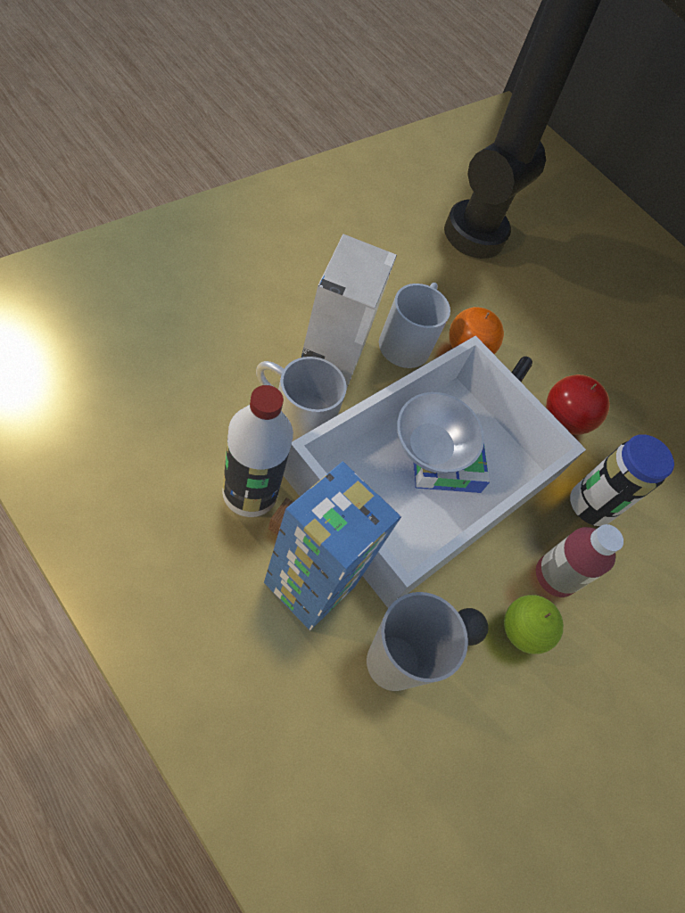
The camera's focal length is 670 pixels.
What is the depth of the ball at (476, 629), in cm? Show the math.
Real size ≈ 3.6 cm
Edge pixels: (470, 608), (480, 642)
Apparent size = √((480 − 470)² + (642 − 608)²) = 35 px
Distance = focal length × real size / apparent size = 670 × 3.6 / 35 = 68.9 cm
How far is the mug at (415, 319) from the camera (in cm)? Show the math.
Real size ≈ 11.8 cm
Edge pixels: (394, 362), (434, 283)
Apparent size = √((434 − 394)² + (362 − 283)²) = 89 px
Distance = focal length × real size / apparent size = 670 × 11.8 / 89 = 88.8 cm
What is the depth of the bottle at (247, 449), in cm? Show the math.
Real size ≈ 6.2 cm
Edge pixels: (226, 447), (288, 454)
Apparent size = √((288 − 226)² + (454 − 447)²) = 62 px
Distance = focal length × real size / apparent size = 670 × 6.2 / 62 = 67.0 cm
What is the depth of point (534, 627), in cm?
71.3
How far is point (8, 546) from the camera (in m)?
1.531
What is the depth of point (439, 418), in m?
0.833
